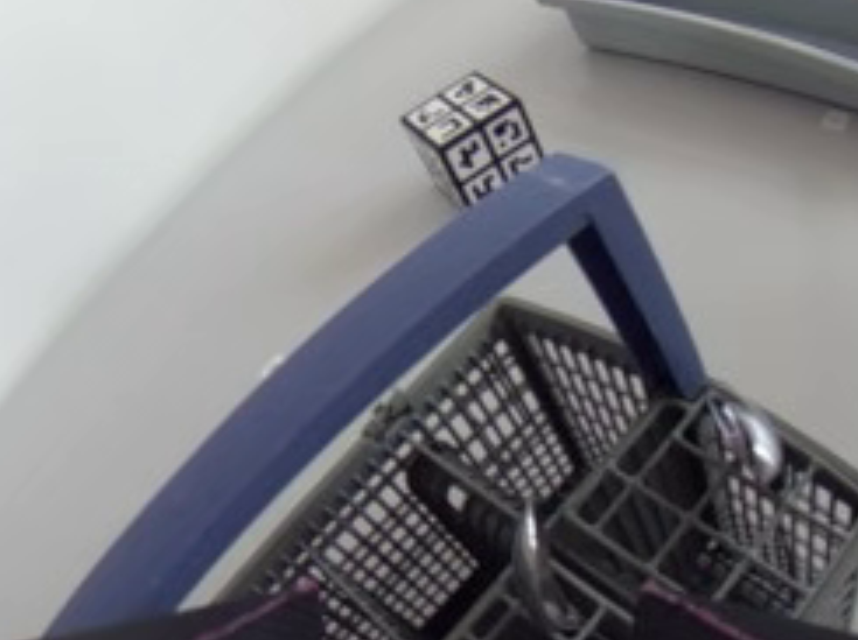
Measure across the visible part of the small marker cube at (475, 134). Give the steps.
True span ≈ 6.8 cm
Endpoints: (424, 166), (520, 108)
Span in the image = √((520 - 424)² + (166 - 108)²) = 112 px
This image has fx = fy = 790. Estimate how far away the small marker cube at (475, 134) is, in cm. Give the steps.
Depth = focal length × true span / span in the image = 790 × 6.8 / 112 = 48.0 cm
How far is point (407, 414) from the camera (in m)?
0.263
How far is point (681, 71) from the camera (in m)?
0.508
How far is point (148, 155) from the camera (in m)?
0.642
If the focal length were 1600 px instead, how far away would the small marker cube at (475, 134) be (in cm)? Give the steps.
Depth = focal length × true span / span in the image = 1600 × 6.8 / 112 = 97.1 cm
